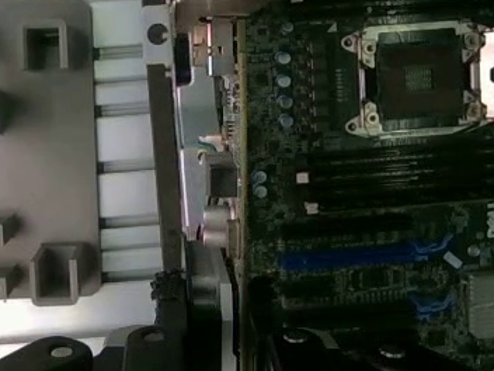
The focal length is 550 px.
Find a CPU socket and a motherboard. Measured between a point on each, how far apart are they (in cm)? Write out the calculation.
CPU socket: at (418, 69), depth ~ 36.7 cm
Motherboard: at (431, 114), depth ~ 37.0 cm
Offset across the image ~ 3.1 cm
Depth offset = 37.0 - 36.7 = 0.3 cm
Total distance = sqrt(offset across the image**2 + depth offset**2) = sqrt(3.1**2 + 0.3**2) = 3.1 cm
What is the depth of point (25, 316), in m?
0.394
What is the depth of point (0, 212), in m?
0.386
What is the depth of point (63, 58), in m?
0.340
